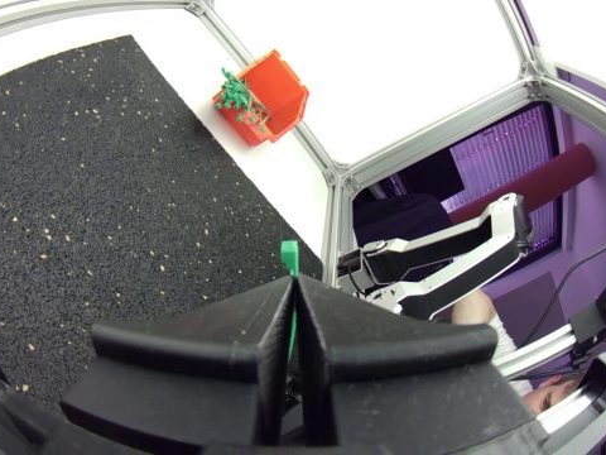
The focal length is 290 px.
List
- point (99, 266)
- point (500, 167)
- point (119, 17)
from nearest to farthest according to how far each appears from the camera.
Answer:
point (99, 266), point (119, 17), point (500, 167)

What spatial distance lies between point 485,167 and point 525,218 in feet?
8.767

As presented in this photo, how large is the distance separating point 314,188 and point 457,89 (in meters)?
0.517

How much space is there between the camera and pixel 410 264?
0.504 metres

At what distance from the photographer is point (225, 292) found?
1.140ft

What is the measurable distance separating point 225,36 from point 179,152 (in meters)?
0.488

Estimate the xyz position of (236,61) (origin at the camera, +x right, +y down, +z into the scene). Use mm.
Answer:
(-180, -451, 673)

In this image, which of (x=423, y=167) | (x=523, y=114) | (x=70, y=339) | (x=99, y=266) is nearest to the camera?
(x=70, y=339)

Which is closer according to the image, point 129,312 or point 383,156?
point 129,312

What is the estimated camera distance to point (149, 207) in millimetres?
295

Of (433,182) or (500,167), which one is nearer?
(433,182)

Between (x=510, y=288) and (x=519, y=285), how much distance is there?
0.432 ft

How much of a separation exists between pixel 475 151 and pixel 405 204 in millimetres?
1907

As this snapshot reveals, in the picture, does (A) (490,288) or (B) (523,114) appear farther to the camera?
(A) (490,288)

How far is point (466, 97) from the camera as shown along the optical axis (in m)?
0.681

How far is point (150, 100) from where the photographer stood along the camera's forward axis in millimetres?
347

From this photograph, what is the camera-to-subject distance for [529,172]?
205.2cm

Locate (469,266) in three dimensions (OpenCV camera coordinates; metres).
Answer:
(0.221, 0.055, 0.335)

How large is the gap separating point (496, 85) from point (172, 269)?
92.3 cm

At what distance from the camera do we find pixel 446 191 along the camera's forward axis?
1.948 m

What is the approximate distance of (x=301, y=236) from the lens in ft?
1.937

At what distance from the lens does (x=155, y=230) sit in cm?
29.2

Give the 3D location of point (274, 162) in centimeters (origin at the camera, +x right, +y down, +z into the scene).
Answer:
(-6.4, -14.5, 62.9)
